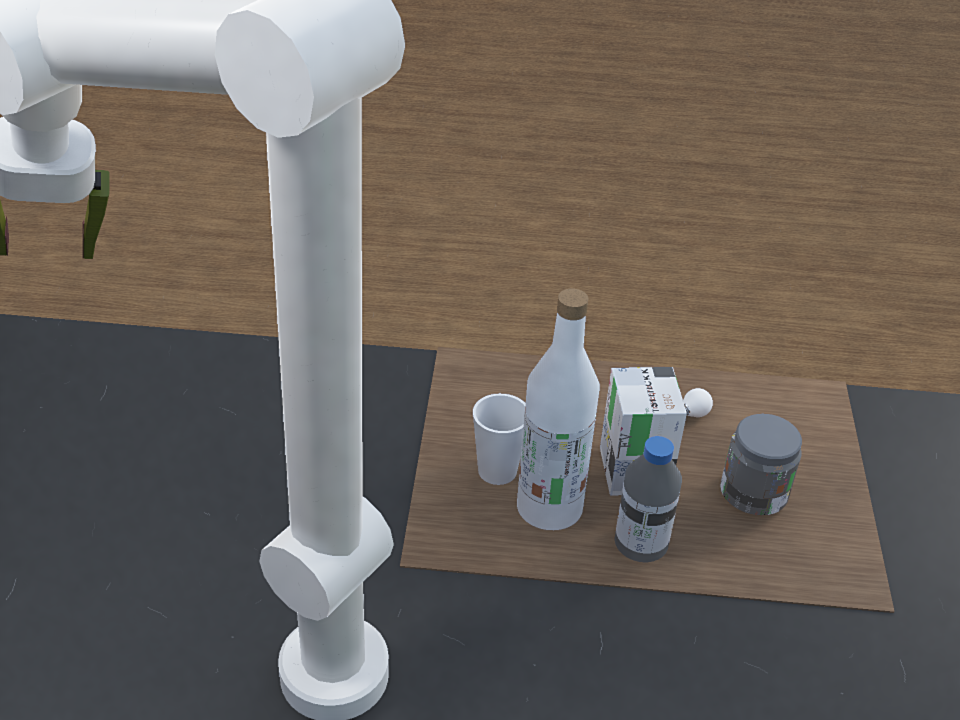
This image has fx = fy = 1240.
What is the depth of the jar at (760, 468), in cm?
141.2
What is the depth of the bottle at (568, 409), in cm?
129.3
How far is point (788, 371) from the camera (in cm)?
282.3
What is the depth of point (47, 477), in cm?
142.4
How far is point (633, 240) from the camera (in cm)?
319.6
